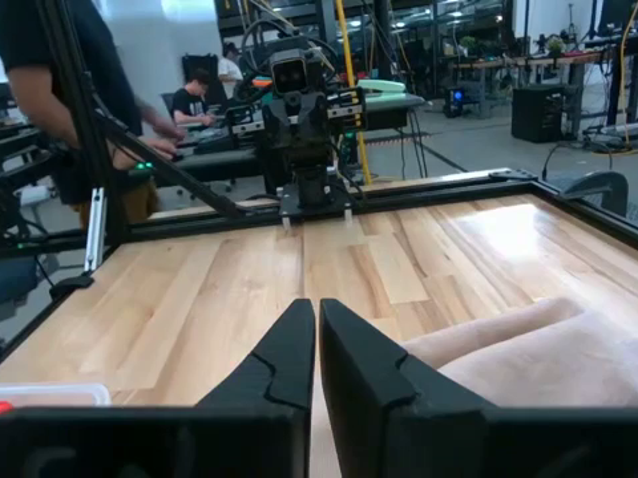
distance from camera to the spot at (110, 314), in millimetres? 521
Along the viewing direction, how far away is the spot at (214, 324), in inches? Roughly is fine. 19
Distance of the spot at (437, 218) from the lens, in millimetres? 719
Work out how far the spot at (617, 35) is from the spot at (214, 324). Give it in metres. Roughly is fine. 4.96
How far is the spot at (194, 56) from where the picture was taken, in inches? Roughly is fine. 181
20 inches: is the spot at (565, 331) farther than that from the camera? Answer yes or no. No
